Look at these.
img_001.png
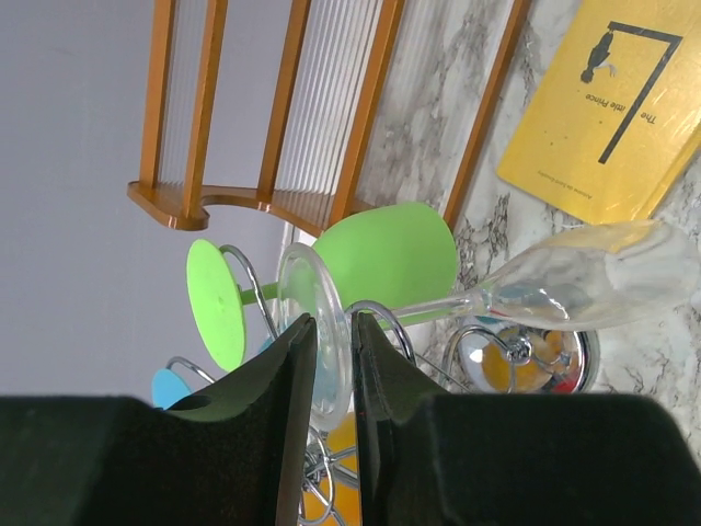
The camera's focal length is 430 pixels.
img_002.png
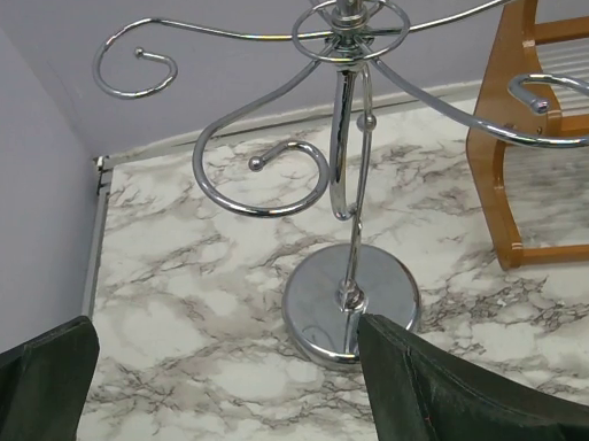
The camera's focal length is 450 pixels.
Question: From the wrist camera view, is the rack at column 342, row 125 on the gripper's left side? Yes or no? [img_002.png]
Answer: no

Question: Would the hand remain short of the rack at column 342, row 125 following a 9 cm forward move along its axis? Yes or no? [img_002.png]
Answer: yes

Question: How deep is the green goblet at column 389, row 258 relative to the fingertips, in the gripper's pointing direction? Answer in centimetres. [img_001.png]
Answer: Around 9.9 cm forward.

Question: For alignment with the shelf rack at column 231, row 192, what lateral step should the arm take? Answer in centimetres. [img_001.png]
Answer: Roughly 12.1 cm left.

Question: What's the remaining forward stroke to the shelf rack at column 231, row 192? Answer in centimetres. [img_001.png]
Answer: 27.5 cm forward.

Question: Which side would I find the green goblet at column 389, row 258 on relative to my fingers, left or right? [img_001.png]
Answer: Right, I think.

